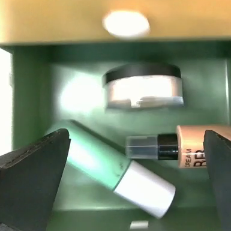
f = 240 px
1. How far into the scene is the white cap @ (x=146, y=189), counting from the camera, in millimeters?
Around 192 mm
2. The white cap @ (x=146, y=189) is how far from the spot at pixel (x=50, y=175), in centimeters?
Around 9.2 cm
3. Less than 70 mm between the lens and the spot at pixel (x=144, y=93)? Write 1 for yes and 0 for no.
0
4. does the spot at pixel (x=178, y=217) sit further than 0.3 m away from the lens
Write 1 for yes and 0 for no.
0
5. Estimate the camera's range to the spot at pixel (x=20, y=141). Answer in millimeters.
Around 193 mm
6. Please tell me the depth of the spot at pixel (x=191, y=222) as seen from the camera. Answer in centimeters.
Around 19.1 cm
